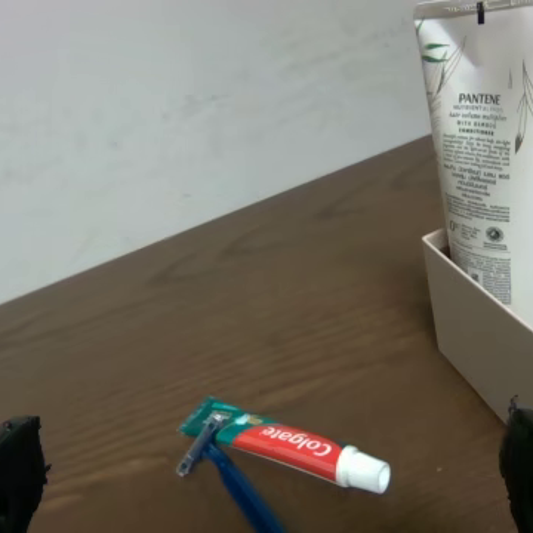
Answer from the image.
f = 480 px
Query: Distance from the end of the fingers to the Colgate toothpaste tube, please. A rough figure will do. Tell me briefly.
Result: Around 21 cm, I'd say.
